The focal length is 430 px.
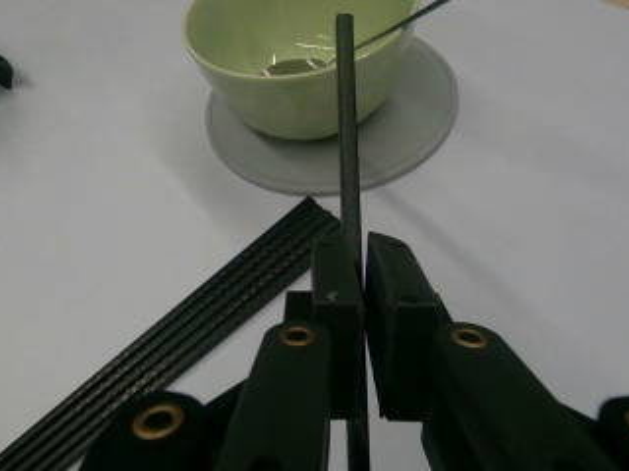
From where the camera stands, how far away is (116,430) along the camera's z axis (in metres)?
0.054

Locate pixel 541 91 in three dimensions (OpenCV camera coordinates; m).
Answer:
(0.140, -0.089, 0.261)

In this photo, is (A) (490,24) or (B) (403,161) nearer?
(B) (403,161)

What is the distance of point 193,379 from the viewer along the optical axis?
0.191 meters

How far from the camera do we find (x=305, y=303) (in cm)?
8.8

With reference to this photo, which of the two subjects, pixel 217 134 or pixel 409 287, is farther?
pixel 217 134

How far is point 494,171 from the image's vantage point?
23.3 cm

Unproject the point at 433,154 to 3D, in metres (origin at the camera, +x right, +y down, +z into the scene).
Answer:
(0.068, -0.047, 0.244)

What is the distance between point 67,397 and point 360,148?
7.58 inches

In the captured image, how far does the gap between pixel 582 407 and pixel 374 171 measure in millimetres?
144

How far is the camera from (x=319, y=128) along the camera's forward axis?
0.738ft

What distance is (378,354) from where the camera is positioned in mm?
80

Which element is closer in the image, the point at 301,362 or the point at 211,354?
the point at 301,362

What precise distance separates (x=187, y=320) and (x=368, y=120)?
153mm

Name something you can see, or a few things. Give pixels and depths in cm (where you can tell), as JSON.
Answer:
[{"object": "grey round coaster", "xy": [409, 138], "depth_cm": 24.6}, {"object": "thin black stick", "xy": [346, 126]}, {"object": "pale green bowl", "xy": [291, 89], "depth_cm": 19.1}]

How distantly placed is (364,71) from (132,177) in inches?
6.13

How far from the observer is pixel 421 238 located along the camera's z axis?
8.48 inches

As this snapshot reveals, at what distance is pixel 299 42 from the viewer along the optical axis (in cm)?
27.6
